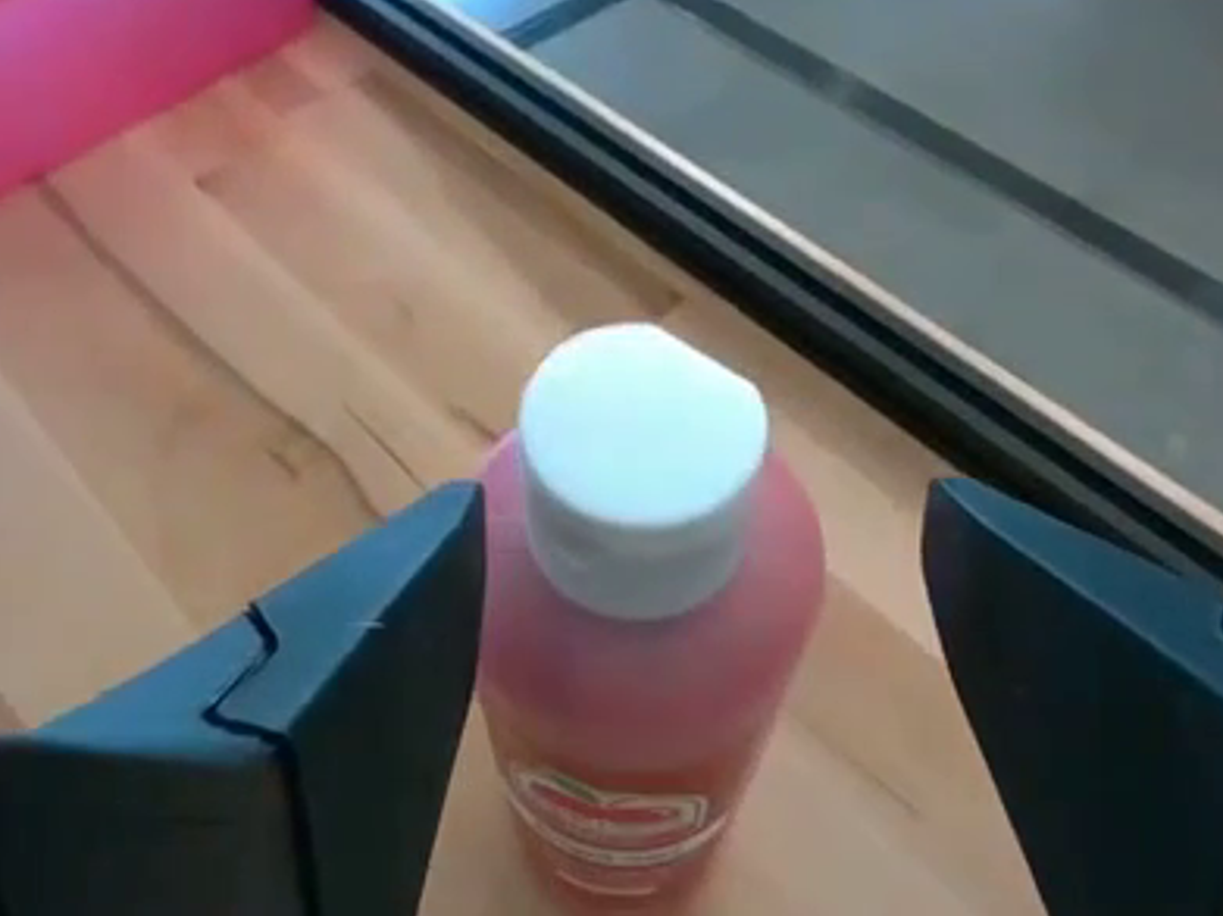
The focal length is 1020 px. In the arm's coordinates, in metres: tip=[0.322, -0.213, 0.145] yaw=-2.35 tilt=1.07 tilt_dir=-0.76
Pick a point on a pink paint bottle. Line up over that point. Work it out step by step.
Pink paint bottle: pixel (645, 679)
Going straight down, the gripper lands at: (730, 528)
Gap right in the picture ≈ -0.009 m
Gap up in the picture ≈ -0.008 m
Picture right, in the arm's axes = (cos(yaw), sin(yaw)) = (cos(-2.35), sin(-2.35)) = (-0.703, -0.711)
Picture up, in the arm's axes = (-sin(yaw), cos(yaw)) = (0.711, -0.703)
Move = gap right × picture right + gap up × picture up = -0.009 × (-0.703, -0.711) + (-0.008) × (0.711, -0.703) = (0.001, 0.012) m
New position = tip + move = (0.322, -0.213) + (0.001, 0.012) = (0.323, -0.201) m
Length of the move = √(0.001² + 0.012²) = 0.012 m
Lined up before the move (within 0.02 m)? 0.012 < 0.02, so yes
